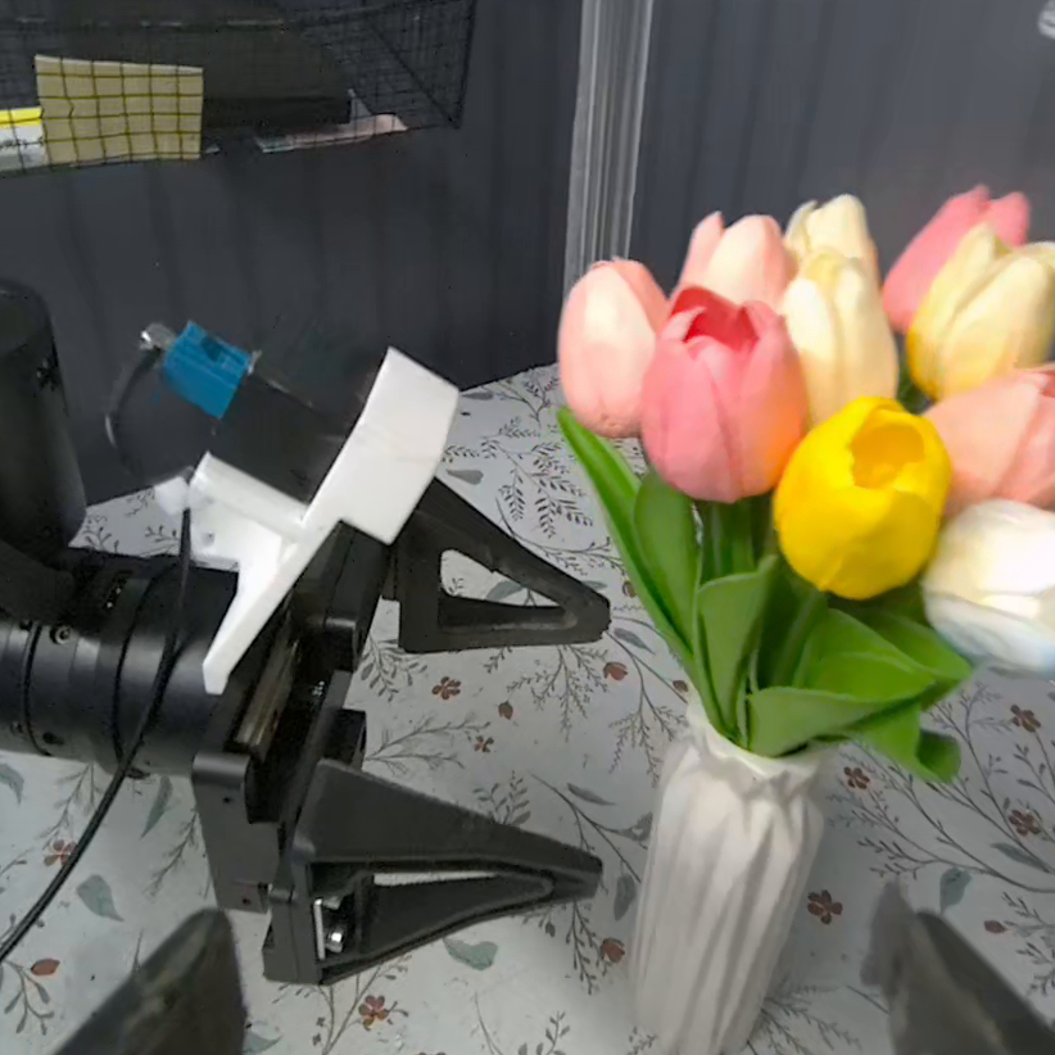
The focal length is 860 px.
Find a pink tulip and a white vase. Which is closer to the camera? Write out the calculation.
Pink tulip: pixel (728, 402), depth: about 17.8 cm
White vase: pixel (736, 814), depth: about 29.1 cm
Depths: 17.8 < 29.1
Closer: pink tulip
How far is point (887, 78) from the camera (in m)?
0.57
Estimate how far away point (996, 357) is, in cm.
20.2
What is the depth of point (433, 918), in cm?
22.8
